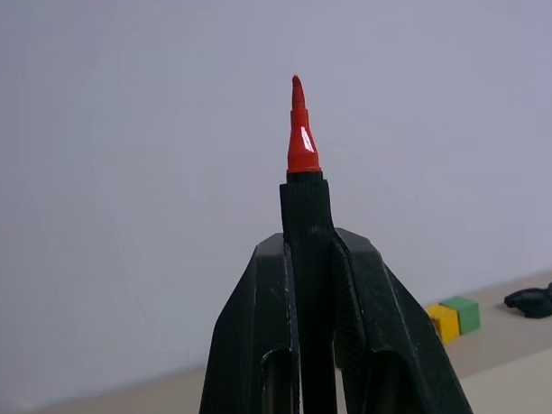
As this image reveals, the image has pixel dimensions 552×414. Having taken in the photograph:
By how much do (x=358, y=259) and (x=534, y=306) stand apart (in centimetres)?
61.5

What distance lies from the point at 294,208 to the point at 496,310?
2.029ft

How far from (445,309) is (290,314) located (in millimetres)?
547

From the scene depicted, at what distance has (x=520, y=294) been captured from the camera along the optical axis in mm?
556

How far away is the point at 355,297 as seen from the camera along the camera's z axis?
67mm

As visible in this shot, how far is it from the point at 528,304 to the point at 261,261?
0.62 m

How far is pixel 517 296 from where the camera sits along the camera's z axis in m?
0.55

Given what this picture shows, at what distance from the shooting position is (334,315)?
88mm

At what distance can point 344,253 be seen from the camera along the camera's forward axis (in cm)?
7.9

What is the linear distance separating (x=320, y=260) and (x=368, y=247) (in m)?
0.01

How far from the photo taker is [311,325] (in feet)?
0.29

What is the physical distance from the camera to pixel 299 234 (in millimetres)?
90

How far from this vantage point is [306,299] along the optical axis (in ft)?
0.29

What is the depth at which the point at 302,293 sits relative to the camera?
0.288 ft

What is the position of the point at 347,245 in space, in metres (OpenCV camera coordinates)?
(0.016, 0.009, 0.081)

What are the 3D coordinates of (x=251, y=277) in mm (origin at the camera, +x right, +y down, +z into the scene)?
(-5, 15, 74)

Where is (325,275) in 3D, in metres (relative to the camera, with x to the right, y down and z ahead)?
(0.012, 0.017, 0.089)
